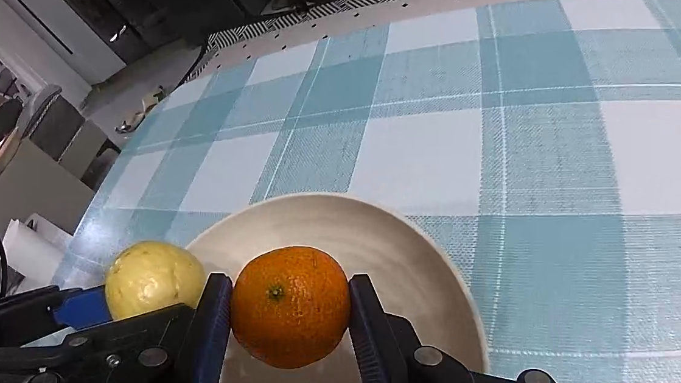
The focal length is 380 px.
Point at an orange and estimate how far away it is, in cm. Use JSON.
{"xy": [289, 302], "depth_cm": 10.6}
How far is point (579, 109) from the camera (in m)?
0.155
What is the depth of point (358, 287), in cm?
11.0
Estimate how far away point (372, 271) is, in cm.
16.5
